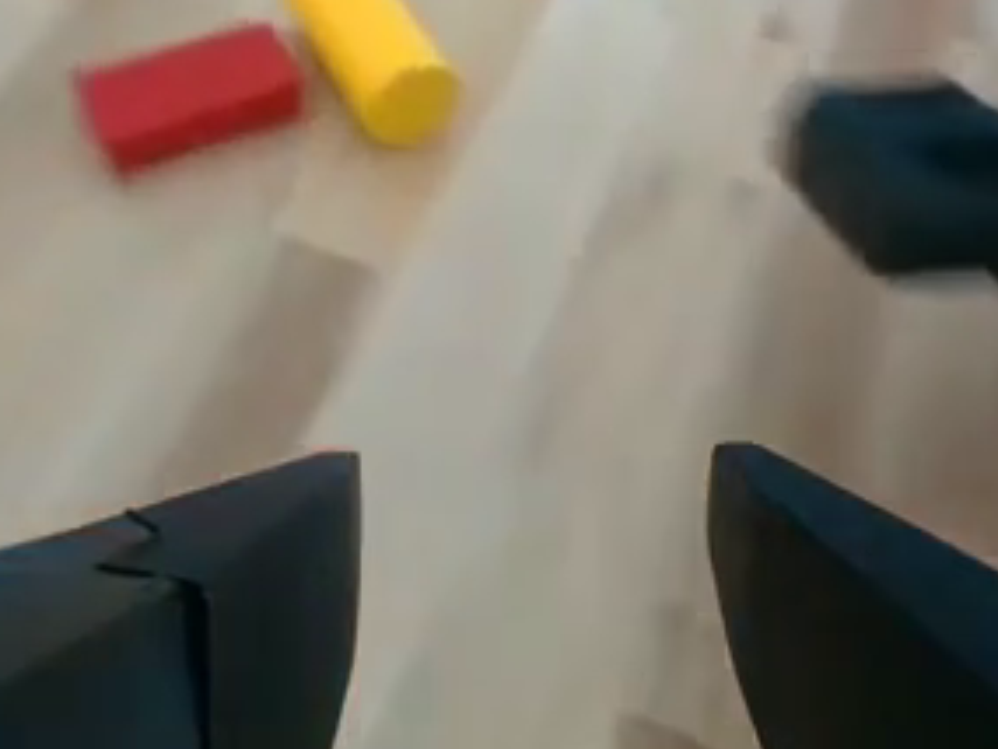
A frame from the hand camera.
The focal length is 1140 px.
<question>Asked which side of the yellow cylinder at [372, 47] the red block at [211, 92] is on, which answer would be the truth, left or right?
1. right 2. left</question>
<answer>2</answer>
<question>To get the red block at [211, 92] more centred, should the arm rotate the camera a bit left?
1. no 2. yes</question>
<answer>2</answer>
